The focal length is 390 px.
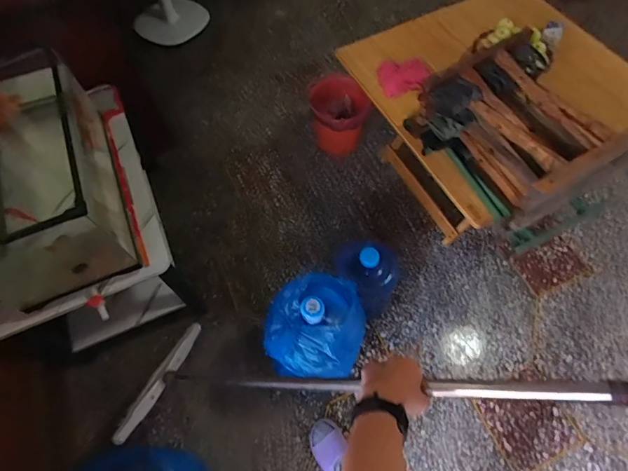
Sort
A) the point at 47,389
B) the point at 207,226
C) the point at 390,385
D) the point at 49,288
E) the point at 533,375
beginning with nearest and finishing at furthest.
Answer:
the point at 390,385 < the point at 49,288 < the point at 47,389 < the point at 533,375 < the point at 207,226

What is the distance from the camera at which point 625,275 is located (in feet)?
5.160

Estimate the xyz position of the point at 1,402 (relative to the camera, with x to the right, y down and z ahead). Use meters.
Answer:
(-0.871, 0.465, 1.098)

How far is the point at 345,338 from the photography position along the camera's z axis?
1.052m

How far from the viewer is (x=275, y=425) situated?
131.2cm

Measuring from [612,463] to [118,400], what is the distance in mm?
1669

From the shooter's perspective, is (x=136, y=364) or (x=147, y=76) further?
(x=147, y=76)

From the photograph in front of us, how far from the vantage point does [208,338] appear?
1369mm

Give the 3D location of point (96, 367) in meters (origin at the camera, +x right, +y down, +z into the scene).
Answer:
(-0.792, 0.481, 1.435)

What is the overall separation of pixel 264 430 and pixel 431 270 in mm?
861

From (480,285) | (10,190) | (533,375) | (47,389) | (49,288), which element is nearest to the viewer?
(49,288)

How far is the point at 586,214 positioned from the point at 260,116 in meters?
1.500

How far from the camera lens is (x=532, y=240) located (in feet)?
3.288

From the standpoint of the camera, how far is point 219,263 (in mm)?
1607

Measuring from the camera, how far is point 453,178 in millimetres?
1102

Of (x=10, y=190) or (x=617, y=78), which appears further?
(x=10, y=190)

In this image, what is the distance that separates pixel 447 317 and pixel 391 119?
773 millimetres

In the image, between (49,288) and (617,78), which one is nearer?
(49,288)

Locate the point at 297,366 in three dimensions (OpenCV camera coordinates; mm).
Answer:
(-43, 344, 1031)

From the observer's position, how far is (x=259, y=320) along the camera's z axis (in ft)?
4.913

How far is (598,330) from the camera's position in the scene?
1.456 meters

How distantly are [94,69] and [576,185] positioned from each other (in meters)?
2.132

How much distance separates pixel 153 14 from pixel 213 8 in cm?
37.4
